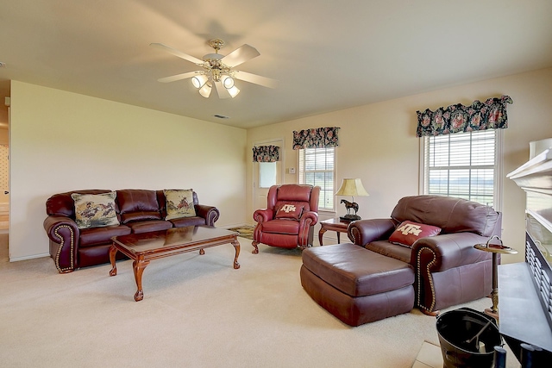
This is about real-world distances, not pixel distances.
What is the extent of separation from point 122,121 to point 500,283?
5.23 metres

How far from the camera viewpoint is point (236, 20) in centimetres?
204

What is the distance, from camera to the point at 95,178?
4.16 metres

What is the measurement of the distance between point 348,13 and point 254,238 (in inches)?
121

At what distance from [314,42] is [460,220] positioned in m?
2.21

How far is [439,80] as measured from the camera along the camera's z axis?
322cm

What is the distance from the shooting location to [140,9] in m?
1.91

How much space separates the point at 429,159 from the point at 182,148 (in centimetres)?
447

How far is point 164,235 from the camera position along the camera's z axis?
309cm

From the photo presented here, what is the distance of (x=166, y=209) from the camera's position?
14.4 feet

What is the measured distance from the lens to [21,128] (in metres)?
3.50

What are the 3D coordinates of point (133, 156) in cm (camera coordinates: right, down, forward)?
(-258, -50, 456)

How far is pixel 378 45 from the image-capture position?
239cm

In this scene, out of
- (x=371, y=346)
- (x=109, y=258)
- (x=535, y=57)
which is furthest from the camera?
(x=109, y=258)

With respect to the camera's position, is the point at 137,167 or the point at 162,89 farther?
the point at 137,167

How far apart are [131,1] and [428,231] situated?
320cm

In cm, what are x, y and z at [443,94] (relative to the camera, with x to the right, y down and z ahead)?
(232, -124, 350)

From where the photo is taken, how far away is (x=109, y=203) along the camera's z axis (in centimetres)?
371

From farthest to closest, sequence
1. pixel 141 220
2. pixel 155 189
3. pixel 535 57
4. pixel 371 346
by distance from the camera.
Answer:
pixel 155 189 > pixel 141 220 > pixel 535 57 > pixel 371 346

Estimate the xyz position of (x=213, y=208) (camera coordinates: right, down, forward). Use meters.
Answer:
(-1.11, 0.43, 4.50)

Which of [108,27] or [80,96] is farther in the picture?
[80,96]

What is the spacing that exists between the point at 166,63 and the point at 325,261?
266 centimetres

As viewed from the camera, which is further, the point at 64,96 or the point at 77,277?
the point at 64,96
